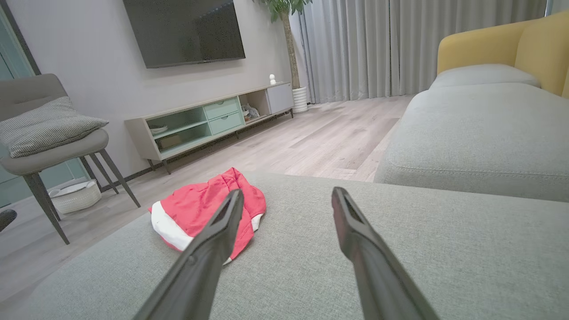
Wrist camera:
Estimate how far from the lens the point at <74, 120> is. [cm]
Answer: 115.5
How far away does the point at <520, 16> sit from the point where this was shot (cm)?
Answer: 220.5
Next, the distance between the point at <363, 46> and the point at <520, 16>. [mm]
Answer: 1764
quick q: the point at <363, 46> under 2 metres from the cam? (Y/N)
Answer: N
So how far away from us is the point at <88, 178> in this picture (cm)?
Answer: 176.9
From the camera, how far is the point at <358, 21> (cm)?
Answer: 312.6
